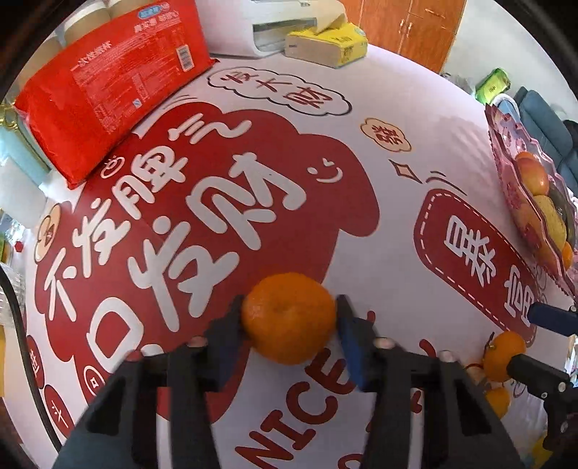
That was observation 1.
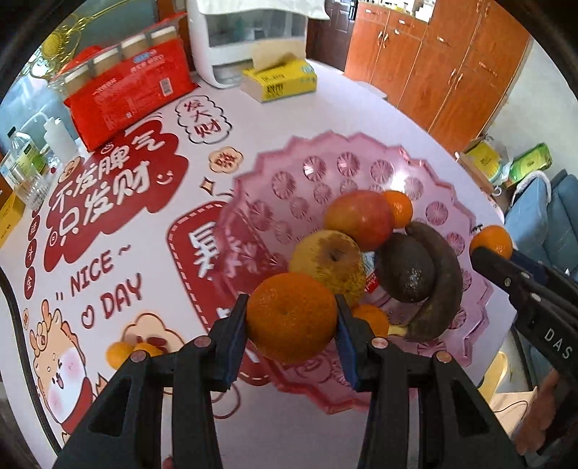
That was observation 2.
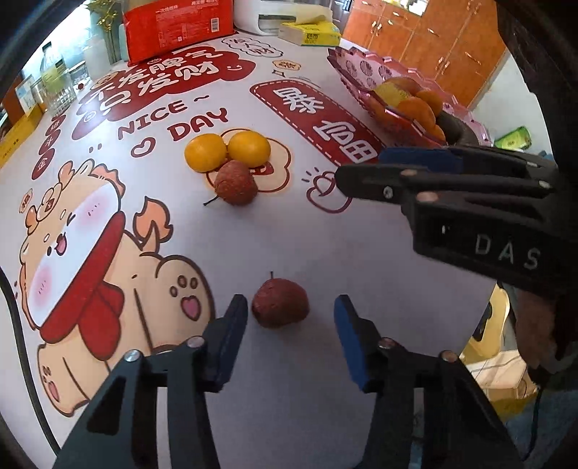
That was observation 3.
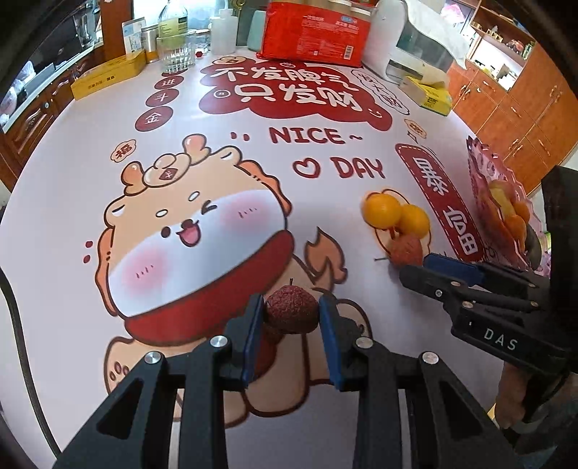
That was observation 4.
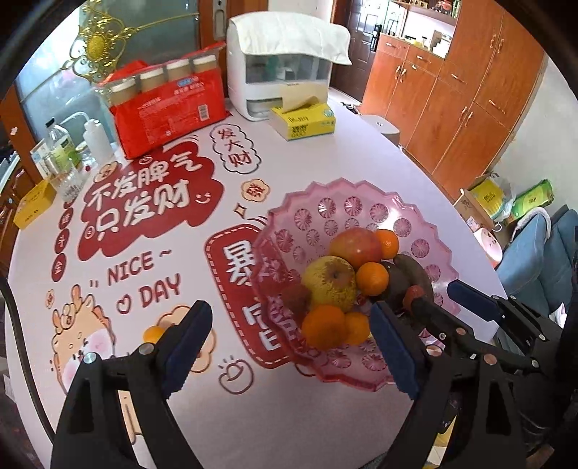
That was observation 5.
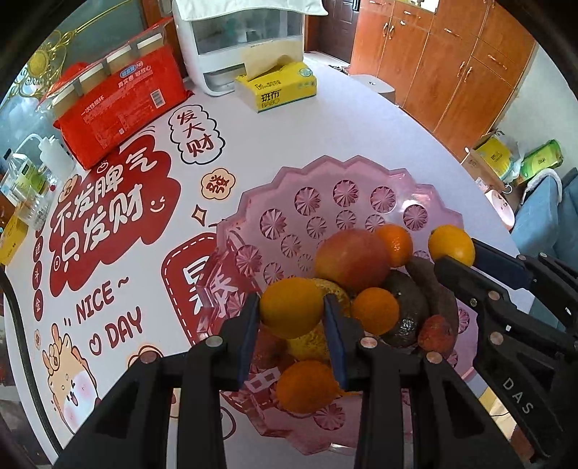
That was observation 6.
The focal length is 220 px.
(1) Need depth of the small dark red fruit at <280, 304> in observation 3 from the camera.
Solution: About 11.8 centimetres.
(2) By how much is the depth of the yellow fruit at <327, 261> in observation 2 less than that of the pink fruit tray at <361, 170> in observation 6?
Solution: 5.4 centimetres.
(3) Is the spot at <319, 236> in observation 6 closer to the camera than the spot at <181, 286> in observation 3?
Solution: No.
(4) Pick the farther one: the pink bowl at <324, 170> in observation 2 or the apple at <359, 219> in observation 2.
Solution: The pink bowl.
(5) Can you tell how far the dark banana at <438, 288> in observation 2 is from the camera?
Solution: About 16.8 centimetres.
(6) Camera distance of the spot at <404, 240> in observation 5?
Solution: About 31.0 centimetres.
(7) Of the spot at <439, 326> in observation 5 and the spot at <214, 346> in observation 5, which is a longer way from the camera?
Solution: The spot at <214, 346> in observation 5.
